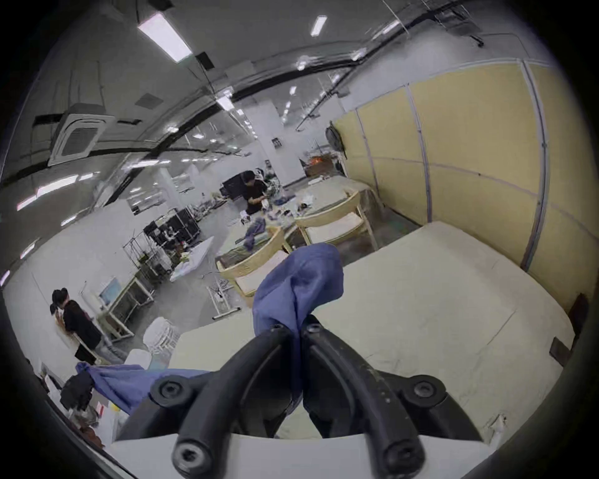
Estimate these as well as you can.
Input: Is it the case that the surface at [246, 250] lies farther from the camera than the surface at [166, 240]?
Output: no
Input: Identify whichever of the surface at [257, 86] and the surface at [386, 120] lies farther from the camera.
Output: That would be the surface at [257, 86].
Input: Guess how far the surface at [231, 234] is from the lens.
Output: That's 248 cm.
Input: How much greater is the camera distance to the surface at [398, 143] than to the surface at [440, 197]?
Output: Close to 23 cm.
